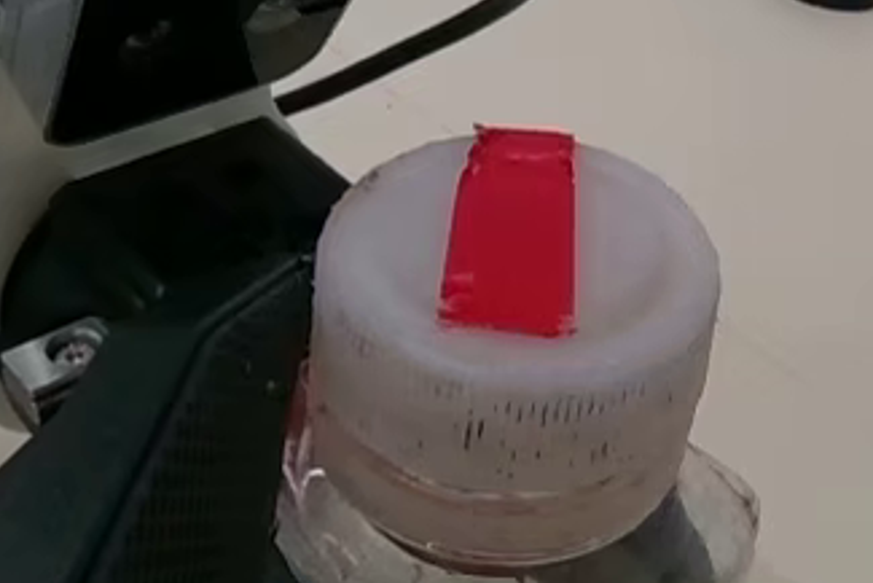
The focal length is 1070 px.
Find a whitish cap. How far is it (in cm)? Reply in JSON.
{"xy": [511, 417], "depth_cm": 9.6}
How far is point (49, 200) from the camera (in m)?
0.161
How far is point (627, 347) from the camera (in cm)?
9.9
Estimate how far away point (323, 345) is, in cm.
10.5
